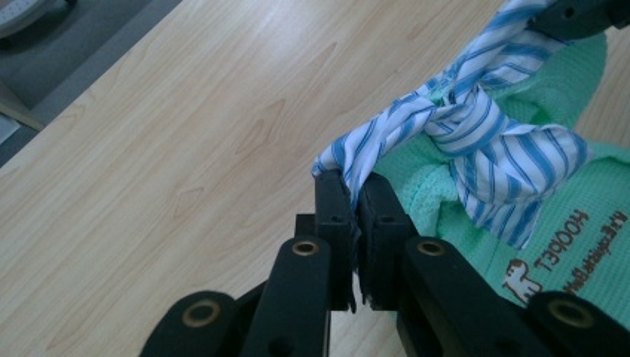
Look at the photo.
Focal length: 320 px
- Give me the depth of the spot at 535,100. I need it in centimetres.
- ~13.0 cm
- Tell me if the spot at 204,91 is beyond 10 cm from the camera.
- yep
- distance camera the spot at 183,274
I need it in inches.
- ~9.2 in
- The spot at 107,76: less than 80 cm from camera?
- yep
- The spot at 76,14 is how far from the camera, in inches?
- ~47.9 in
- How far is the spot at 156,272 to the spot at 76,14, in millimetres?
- ~1437 mm
